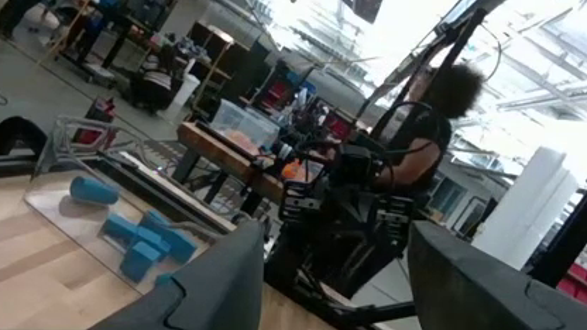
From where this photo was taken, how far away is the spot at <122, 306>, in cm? approximately 46.9 cm
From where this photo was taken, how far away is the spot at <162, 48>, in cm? approximately 525.2 cm
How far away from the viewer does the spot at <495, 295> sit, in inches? approximately 2.7 in
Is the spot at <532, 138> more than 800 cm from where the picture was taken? no
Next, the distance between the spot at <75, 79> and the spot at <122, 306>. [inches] approximately 206.9 in
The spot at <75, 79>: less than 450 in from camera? yes
